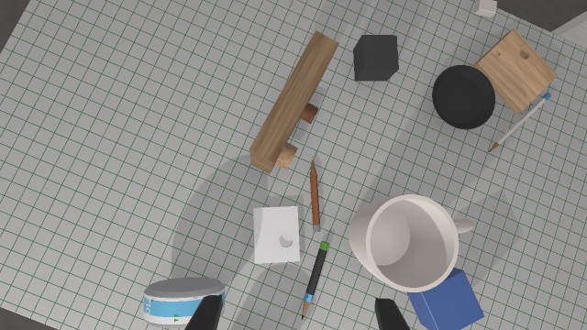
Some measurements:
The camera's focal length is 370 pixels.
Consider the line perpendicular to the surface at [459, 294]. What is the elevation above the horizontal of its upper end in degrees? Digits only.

90

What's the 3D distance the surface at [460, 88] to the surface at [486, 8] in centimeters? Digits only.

11.9

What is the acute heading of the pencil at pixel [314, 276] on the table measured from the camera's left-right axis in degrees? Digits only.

72

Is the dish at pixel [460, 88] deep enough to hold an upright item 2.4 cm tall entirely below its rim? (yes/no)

no

